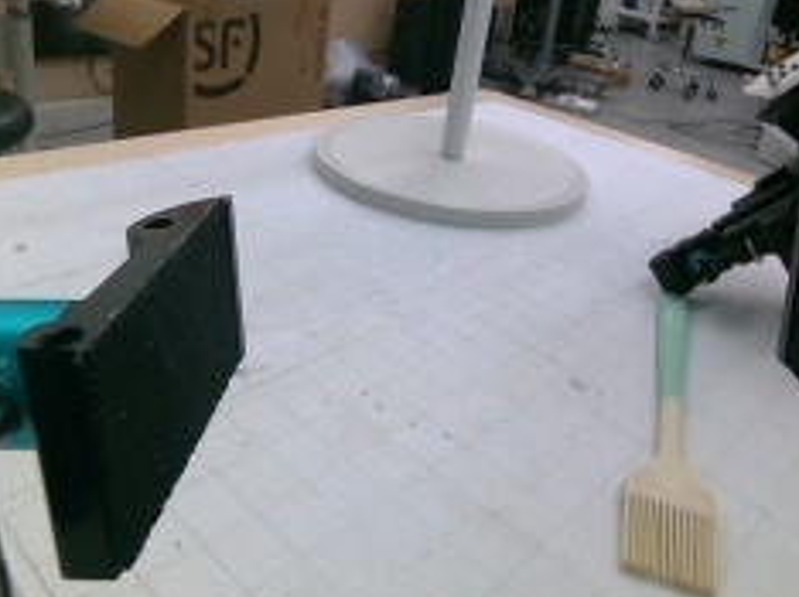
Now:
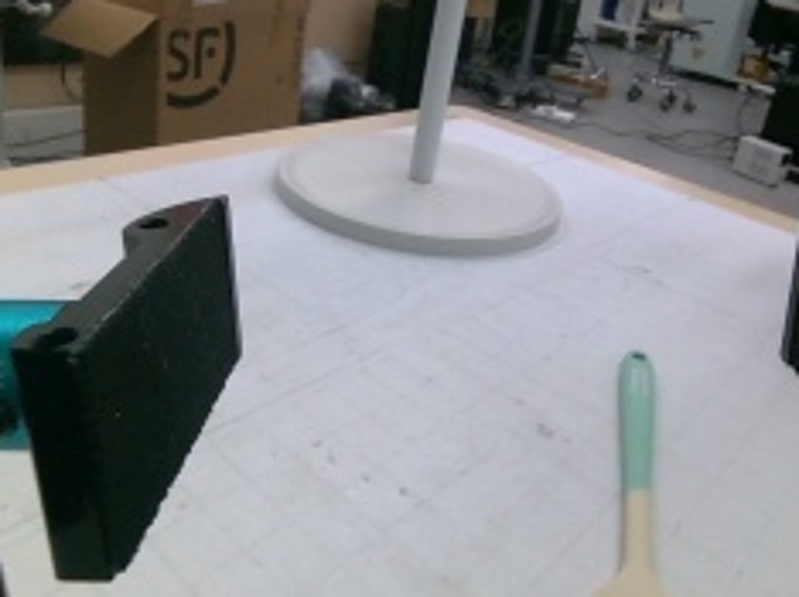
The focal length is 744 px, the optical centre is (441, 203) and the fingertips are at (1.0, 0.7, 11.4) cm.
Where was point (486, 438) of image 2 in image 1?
[523, 390]
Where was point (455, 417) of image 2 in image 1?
[493, 372]
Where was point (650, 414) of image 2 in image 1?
[684, 346]
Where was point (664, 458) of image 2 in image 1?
[693, 408]
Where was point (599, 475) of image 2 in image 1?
[631, 425]
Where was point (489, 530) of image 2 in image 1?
[530, 470]
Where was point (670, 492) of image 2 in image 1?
[699, 440]
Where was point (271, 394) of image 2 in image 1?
[319, 349]
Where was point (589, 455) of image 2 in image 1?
[621, 406]
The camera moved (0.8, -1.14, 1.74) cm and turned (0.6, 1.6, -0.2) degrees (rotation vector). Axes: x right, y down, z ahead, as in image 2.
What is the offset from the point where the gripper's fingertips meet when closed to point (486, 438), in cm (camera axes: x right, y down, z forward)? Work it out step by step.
Match in image 1: (523, 390)
Lens distortion: small
Corrected for the turn = (523, 390) rotated by (-0.6, -1.6, 0.2) degrees = (502, 398)
Parallax in y = 398 − 438 = -40 px
Pixels from centre = 398 − 203 = 195 px
Depth = (focal length × move down − pixels from centre × move ahead) ÷ parallax = (744 × (-1.14) − 195 × 1.74) ÷ (-40) = (-848.16 − 339.3) ÷ (-40) = -1187.46 ÷ (-40) = 29.7 cm
Right of the camera = (x − centre x) × depth ÷ focal length = (486 − 441) × 29.7 ÷ 744 = 1.8 cm
Down from the camera = (y − centre y) × depth ÷ focal length = (438 − 203) × 29.7 ÷ 744 = 9.4 cm
Offset = (right, down, depth) − fingertips = (1.8, 9.4, 29.7) − (1.0, 0.7, 11.4) = (0.8, 8.7, 18.3) cm
Between the fingers? no
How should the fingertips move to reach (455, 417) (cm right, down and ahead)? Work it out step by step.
Match in image 1: (493, 372)
Lens distortion: small
Corrected for the turn = (493, 372) rotated by (-0.6, -1.6, 0.2) degrees = (472, 380)
Parallax in y = 380 − 417 = -37 px
Pixels from centre = 380 − 203 = 177 px
Depth = (focal length × move down − pixels from centre × move ahead) ÷ parallax = (744 × (-1.14) − 177 × 1.74) ÷ (-37) = (-848.16 − 307.98) ÷ (-37) = -1156.14 ÷ (-37) = 31.2 cm
Right of the camera = (x − centre x) × depth ÷ focal length = (455 − 441) × 31.2 ÷ 744 = 0.6 cm
Down from the camera = (y − centre y) × depth ÷ focal length = (417 − 203) × 31.2 ÷ 744 = 9.0 cm
Offset = (right, down, depth) − fingertips = (0.6, 9.0, 31.2) − (1.0, 0.7, 11.4) = (-0.4, 8.3, 19.8) cm
Between the fingers? no
